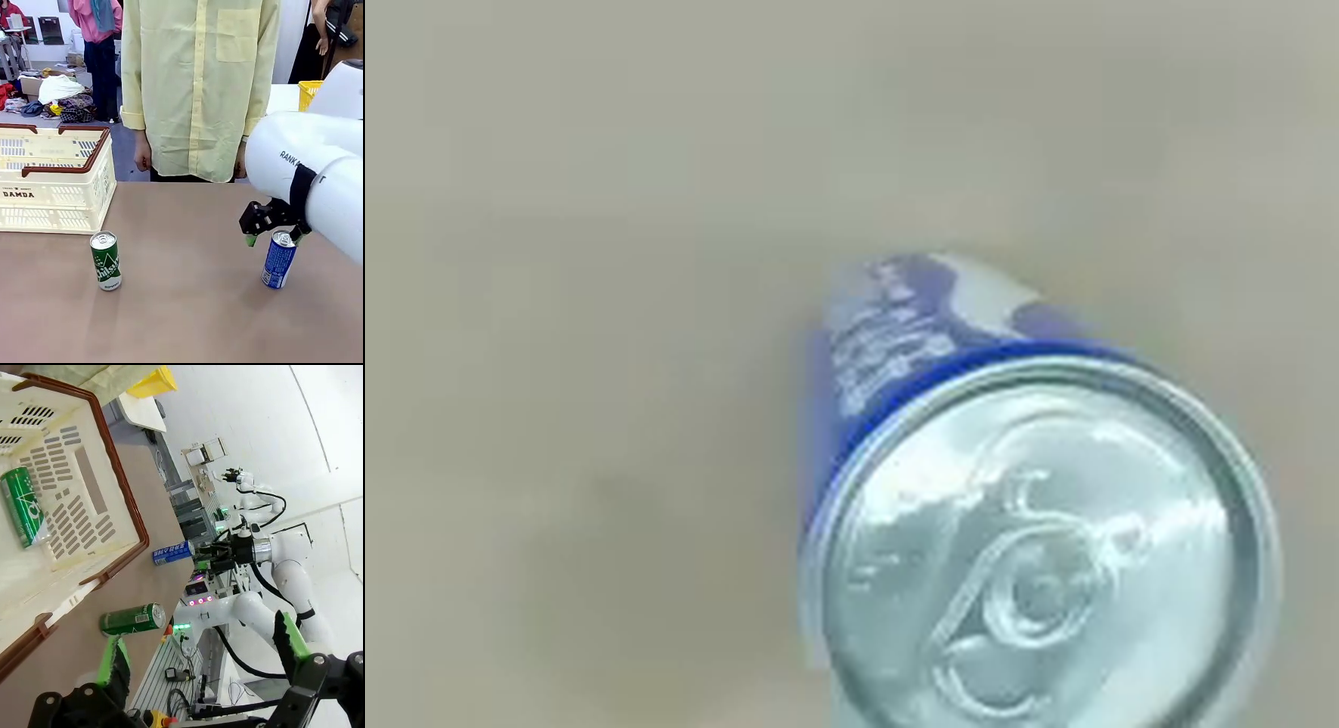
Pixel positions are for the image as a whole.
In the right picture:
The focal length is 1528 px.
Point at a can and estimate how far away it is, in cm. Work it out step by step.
Pixel: (1032, 565)
Edges: (808, 516), (1276, 567)
Apparent span = √((1276 − 808)² + (567 − 516)²) = 471 px
Actual span ≈ 5.3 cm
Distance = focal length × actual span / apparent span = 1528 × 5.3 / 471 = 17.2 cm
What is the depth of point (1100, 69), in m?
0.279
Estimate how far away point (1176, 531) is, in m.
0.161
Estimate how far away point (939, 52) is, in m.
0.280
